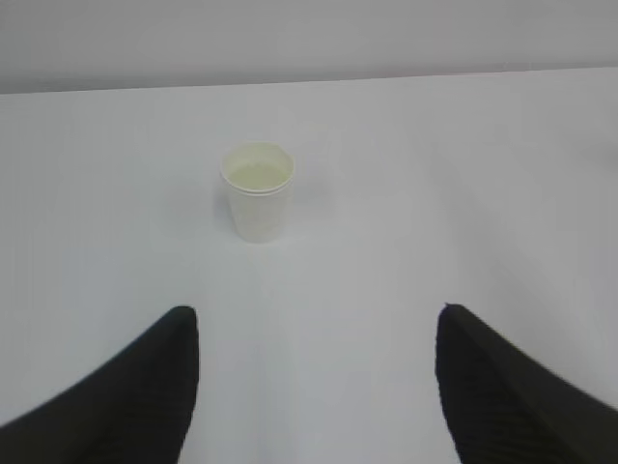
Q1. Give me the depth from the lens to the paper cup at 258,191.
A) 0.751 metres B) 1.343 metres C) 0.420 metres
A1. C

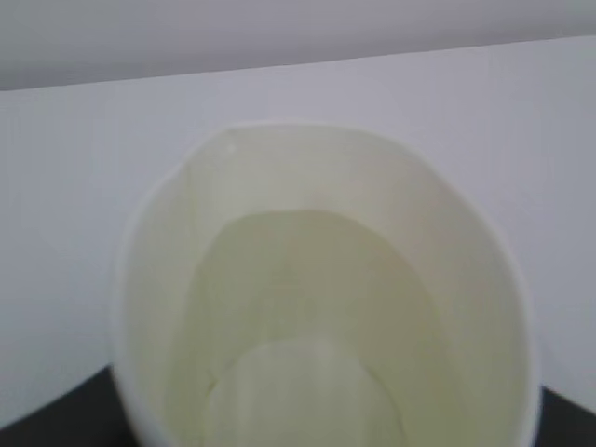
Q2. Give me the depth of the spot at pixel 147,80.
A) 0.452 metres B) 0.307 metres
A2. B

